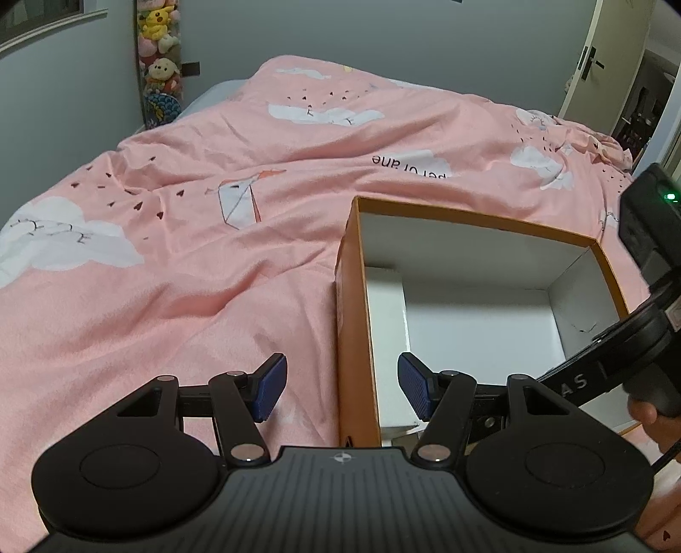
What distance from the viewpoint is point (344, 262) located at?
0.27m

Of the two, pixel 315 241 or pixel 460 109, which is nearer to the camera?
pixel 315 241

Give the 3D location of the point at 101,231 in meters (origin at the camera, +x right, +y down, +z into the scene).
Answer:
(-0.267, -0.060, 0.275)

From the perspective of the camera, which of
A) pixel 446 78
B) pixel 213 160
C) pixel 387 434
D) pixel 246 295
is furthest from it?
pixel 446 78

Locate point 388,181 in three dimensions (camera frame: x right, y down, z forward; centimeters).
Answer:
(6.4, -14.2, 41.9)

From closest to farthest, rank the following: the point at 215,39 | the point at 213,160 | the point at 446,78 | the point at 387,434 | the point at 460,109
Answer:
the point at 387,434 < the point at 213,160 < the point at 460,109 < the point at 215,39 < the point at 446,78

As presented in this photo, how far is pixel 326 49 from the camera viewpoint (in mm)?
1426

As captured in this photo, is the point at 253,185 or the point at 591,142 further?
the point at 591,142

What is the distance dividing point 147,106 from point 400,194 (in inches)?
70.15

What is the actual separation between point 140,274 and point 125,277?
1.5 centimetres

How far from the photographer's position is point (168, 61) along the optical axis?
121.9 cm

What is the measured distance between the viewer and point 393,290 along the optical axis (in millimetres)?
308

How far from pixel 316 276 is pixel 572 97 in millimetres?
2115

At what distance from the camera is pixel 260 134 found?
0.44 m

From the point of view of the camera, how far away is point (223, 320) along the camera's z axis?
22.6 centimetres

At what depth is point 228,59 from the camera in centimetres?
141.1

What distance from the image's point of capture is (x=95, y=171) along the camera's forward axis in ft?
1.08

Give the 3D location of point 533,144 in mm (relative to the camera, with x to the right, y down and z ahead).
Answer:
(475, -351, 631)

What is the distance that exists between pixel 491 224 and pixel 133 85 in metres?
1.94

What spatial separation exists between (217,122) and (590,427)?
54.2cm

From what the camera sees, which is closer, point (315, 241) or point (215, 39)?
point (315, 241)

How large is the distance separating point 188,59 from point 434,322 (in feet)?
6.52

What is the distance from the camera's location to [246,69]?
1481 millimetres
